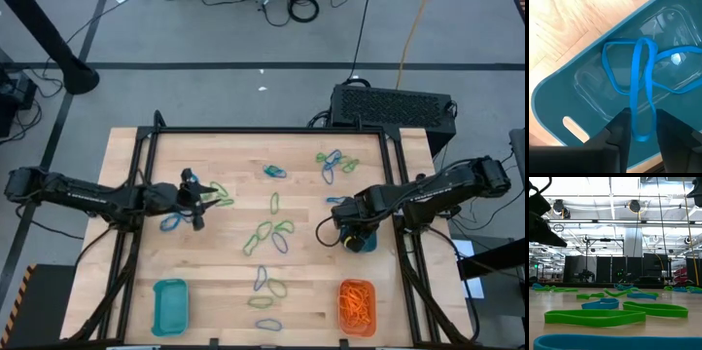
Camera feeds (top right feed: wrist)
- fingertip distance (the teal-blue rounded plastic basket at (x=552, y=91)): 2.9 in
